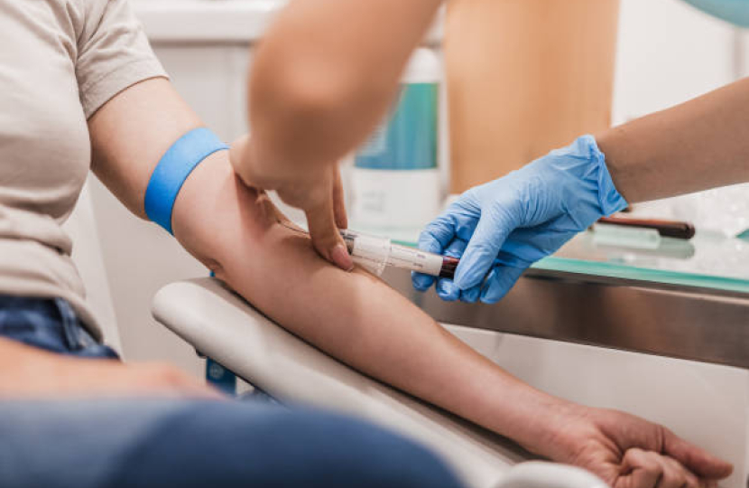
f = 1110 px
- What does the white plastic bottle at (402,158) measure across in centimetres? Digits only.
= 7.1
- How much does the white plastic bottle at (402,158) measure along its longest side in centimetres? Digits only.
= 16.8
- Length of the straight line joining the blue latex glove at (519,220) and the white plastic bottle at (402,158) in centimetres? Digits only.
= 20.0
